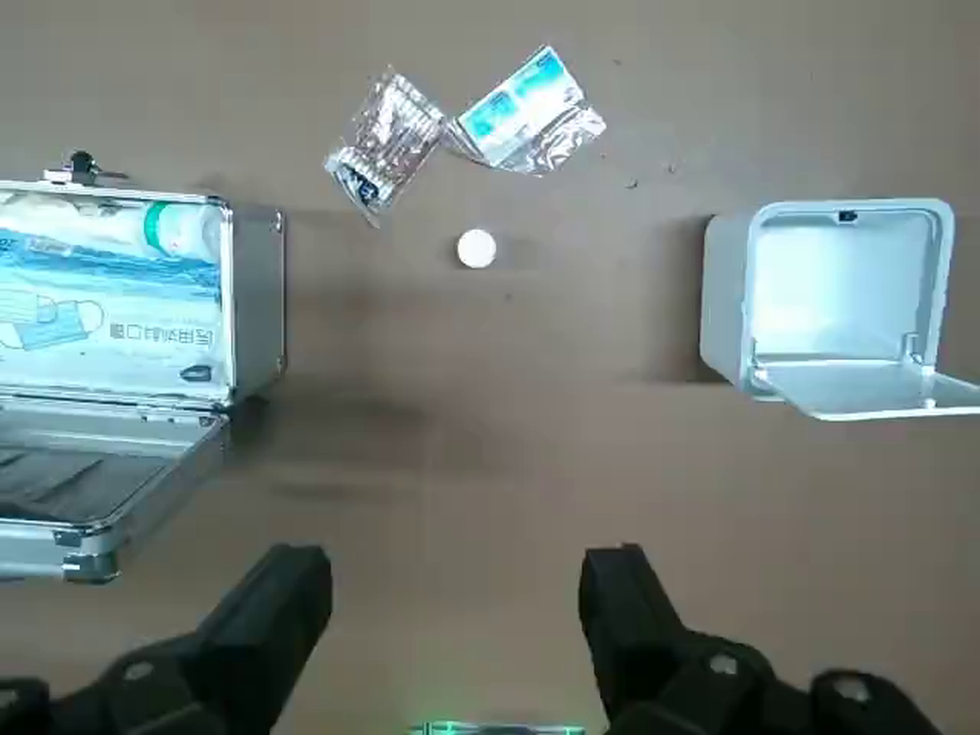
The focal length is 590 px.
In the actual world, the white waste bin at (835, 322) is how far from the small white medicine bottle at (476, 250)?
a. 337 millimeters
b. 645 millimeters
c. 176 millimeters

a

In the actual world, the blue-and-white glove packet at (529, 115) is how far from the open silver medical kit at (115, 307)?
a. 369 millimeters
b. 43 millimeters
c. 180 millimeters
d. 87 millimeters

a

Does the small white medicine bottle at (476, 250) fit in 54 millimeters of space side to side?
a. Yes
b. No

a

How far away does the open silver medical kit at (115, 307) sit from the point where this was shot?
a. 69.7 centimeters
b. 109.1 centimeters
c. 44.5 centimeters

c

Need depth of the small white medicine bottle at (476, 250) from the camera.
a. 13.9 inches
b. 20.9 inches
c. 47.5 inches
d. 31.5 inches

b

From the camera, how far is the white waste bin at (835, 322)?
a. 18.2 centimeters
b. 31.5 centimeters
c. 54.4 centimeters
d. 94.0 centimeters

c

